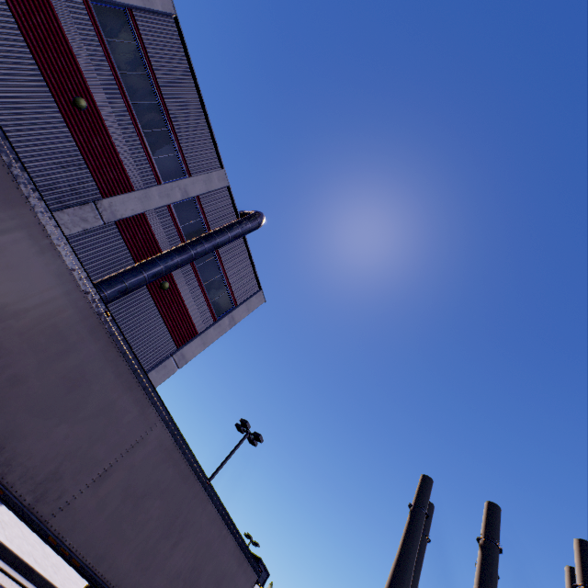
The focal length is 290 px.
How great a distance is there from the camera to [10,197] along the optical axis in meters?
4.83

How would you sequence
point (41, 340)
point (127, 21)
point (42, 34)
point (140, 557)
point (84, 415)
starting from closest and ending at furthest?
point (41, 340) → point (84, 415) → point (140, 557) → point (42, 34) → point (127, 21)

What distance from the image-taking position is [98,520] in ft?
19.9

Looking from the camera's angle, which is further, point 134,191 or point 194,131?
point 194,131

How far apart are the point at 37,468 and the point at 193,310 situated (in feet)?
37.8

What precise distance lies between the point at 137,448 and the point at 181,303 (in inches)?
395

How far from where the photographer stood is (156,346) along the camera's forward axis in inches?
587

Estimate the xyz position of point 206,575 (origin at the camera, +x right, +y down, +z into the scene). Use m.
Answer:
(-2.48, 7.95, 8.30)

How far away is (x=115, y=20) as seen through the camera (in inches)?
492

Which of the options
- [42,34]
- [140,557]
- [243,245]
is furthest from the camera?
[243,245]

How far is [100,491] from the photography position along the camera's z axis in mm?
6074

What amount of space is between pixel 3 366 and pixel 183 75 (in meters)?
16.0

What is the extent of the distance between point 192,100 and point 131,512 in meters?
17.6

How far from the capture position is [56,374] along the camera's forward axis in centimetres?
541

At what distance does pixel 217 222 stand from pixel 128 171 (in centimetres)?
523

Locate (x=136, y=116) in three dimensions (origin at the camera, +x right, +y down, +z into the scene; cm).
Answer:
(-715, -806, 1334)

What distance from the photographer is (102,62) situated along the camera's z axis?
1214 centimetres

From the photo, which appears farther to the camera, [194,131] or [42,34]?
[194,131]

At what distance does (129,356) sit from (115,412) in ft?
3.82

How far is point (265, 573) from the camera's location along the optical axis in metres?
44.5

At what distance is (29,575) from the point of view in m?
7.69

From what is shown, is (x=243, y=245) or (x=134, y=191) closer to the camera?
(x=134, y=191)

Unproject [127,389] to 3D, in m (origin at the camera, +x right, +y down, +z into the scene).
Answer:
(-3.63, 2.07, 6.41)
